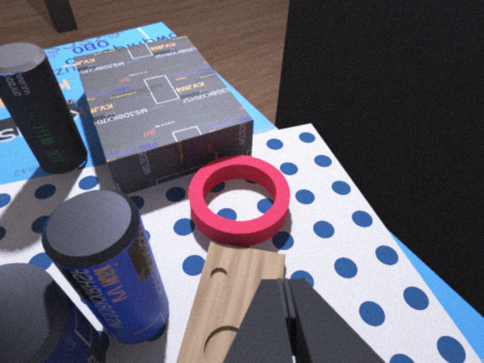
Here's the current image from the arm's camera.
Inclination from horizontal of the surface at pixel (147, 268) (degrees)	90
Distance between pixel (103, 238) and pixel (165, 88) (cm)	27.9
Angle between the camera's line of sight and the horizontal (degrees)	48
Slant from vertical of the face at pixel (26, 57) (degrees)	90
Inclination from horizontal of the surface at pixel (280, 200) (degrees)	1
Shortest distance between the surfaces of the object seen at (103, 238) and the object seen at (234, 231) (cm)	6.6
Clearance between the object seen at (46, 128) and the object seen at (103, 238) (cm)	16.5
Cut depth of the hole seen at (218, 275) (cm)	0.3
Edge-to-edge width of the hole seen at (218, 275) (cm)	1.5
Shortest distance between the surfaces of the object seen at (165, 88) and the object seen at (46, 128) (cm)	1.9
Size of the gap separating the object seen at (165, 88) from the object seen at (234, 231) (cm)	1.2
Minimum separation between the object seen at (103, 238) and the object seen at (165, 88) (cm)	10.7
